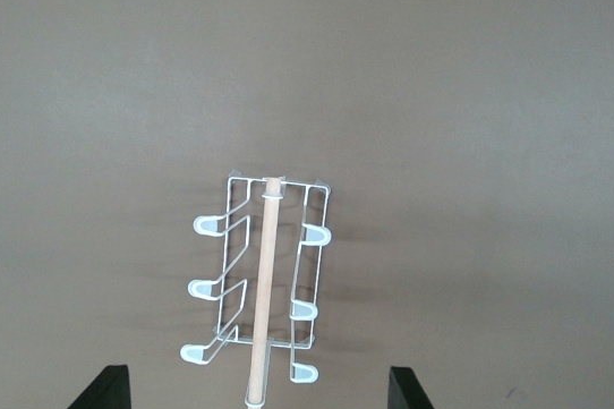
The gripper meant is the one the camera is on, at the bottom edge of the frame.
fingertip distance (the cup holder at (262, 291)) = 26 centimetres
